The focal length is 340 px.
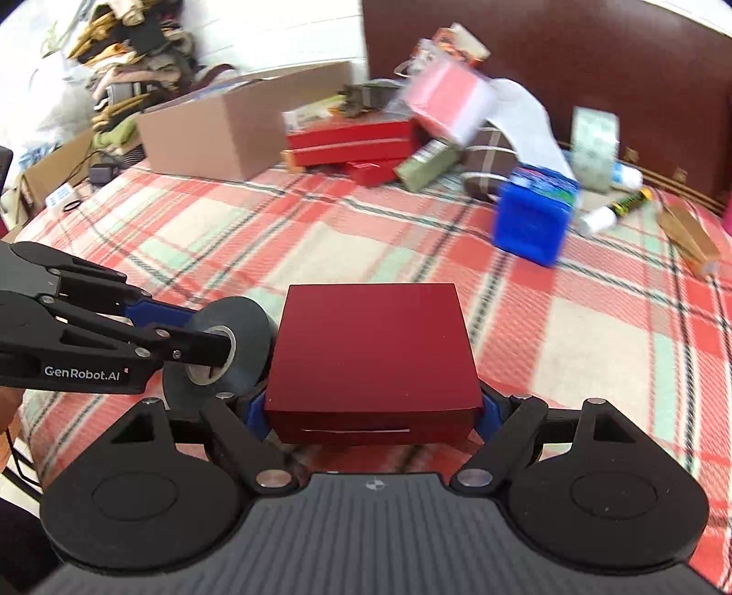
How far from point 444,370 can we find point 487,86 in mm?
341

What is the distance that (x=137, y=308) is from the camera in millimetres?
164

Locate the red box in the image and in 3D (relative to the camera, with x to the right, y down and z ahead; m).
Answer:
(373, 362), at (-0.001, 0.023, 0.119)

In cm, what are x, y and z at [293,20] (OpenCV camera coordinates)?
(-14.5, -48.8, 44.8)

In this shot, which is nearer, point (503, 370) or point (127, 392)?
point (127, 392)

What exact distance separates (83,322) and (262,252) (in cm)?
18.1

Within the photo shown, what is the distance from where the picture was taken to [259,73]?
0.560 meters

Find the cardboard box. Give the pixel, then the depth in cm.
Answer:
(220,133), 35.0 cm

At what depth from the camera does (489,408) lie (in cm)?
10.4

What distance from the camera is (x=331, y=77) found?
444 mm

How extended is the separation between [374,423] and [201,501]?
7.1 centimetres

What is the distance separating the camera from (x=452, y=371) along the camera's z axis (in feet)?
0.382

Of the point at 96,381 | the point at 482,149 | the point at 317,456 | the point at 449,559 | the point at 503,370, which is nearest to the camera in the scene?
the point at 449,559

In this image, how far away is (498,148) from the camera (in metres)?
0.293

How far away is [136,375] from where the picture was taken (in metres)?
0.111

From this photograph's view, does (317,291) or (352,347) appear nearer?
(352,347)

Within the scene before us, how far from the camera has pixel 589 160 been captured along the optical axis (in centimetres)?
26.8

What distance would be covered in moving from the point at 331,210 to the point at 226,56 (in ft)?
1.949

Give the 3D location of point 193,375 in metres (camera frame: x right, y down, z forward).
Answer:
(-0.096, 0.042, 0.159)
